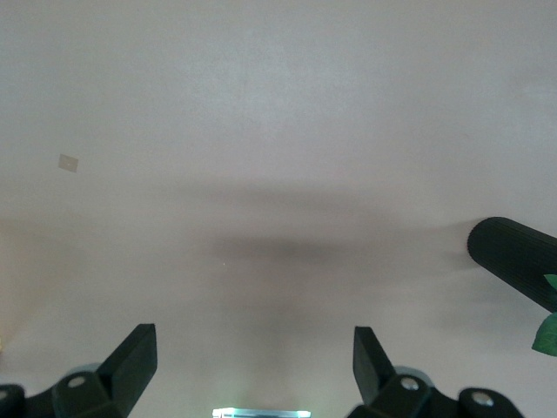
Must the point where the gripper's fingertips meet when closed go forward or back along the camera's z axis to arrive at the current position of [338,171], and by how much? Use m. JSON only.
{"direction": "forward", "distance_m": 0.404}

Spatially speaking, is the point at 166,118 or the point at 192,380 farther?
the point at 192,380

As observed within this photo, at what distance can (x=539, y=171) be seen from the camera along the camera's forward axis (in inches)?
22.84

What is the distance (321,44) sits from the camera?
0.521m

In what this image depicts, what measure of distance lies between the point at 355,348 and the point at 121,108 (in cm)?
52.5

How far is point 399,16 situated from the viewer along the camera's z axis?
51.6 centimetres

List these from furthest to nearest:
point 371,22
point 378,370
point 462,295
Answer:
point 462,295
point 371,22
point 378,370

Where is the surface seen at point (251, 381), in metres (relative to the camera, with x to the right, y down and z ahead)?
(-0.056, 0.336, 0.657)

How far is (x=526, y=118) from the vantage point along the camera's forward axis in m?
0.559

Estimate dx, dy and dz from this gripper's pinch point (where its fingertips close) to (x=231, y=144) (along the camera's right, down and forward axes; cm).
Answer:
(-7.0, -16.7, 38.7)

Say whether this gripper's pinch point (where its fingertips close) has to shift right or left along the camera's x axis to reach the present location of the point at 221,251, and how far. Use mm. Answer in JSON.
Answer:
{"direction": "left", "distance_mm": 93}

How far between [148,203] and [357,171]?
0.357 m

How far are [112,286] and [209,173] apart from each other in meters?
0.273

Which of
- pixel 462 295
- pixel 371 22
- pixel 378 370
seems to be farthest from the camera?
pixel 462 295

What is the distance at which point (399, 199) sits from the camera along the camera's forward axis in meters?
0.583

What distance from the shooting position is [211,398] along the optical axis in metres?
0.662

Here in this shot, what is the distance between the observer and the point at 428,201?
586mm

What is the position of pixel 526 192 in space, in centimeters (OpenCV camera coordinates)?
(43.3, -3.1, 58.9)

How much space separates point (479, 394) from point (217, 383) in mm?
650

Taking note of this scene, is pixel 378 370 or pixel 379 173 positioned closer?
pixel 378 370

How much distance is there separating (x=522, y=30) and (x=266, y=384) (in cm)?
75.9

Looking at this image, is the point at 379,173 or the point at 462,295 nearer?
the point at 379,173

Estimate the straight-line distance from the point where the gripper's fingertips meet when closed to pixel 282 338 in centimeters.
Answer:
50.7

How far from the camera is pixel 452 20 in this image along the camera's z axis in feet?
1.705

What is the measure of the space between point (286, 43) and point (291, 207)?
10.25 inches

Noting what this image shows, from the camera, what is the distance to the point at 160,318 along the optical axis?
618 millimetres

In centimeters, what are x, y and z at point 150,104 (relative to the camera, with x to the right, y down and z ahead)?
(-20.6, -16.7, 53.2)
